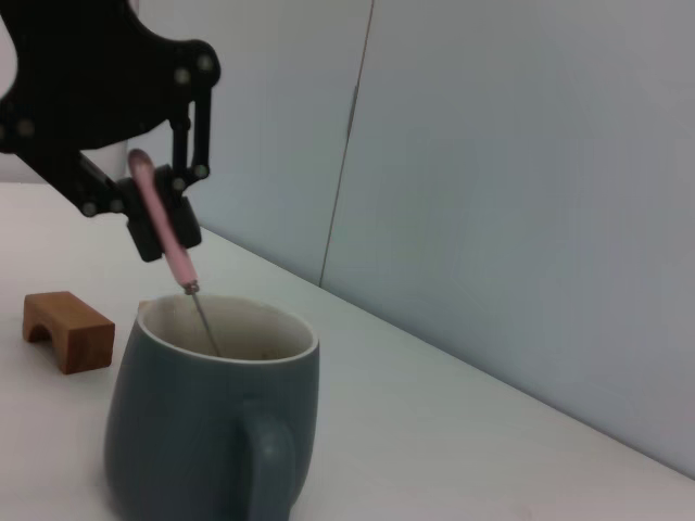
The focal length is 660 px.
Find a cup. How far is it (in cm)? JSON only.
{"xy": [212, 417], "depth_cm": 25.6}
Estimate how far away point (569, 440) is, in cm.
45.4
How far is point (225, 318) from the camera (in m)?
0.329
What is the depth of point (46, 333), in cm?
42.5
